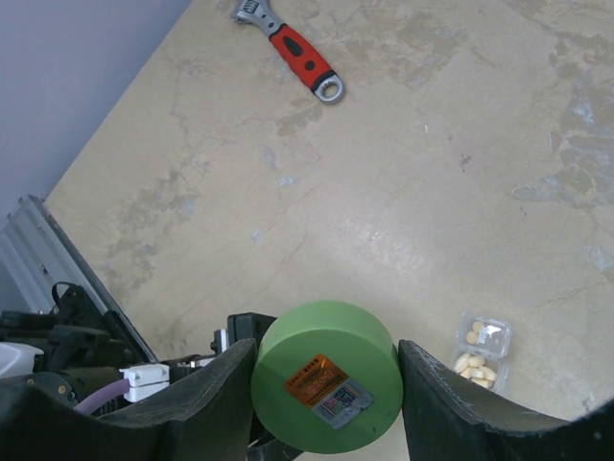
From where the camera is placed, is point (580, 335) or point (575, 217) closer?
point (580, 335)

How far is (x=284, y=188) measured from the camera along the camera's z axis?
0.47 m

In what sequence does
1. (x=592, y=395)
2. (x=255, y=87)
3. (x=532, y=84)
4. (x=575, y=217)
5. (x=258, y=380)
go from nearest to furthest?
(x=258, y=380) < (x=592, y=395) < (x=575, y=217) < (x=532, y=84) < (x=255, y=87)

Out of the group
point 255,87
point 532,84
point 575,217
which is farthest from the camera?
point 255,87

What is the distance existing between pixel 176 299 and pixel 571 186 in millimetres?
424

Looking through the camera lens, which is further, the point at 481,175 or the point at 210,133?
the point at 210,133

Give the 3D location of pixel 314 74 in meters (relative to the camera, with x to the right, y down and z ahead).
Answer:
(0.009, -0.176, 0.471)

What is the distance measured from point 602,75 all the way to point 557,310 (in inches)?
8.43

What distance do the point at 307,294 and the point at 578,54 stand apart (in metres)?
0.34

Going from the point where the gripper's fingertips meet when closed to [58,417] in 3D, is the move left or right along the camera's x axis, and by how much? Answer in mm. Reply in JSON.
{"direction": "left", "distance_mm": 32}

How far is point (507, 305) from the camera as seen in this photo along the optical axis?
0.34 meters

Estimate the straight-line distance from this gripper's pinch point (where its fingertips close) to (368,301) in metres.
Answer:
0.26

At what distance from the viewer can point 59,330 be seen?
35.1 centimetres

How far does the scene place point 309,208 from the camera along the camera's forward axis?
44.7 cm

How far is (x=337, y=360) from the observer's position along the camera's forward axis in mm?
118

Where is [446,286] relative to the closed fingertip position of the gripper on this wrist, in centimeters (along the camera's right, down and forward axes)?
(11.8, 1.3, 22.1)

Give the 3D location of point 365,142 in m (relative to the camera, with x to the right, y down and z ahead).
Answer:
(0.062, -0.093, 0.438)

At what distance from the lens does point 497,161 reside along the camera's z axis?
374mm

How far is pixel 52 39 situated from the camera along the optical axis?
557 mm

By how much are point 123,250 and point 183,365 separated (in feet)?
0.94

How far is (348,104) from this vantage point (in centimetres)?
45.9

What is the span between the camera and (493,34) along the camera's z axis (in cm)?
40.7

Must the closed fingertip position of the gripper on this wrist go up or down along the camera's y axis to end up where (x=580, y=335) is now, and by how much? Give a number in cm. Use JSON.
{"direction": "down", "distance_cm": 4.5}

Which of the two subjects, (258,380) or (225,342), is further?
(225,342)

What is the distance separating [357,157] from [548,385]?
0.27m

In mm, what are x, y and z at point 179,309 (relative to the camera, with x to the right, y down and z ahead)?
(-145, 91, 487)

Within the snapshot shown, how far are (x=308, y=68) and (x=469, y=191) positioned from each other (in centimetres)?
23.7
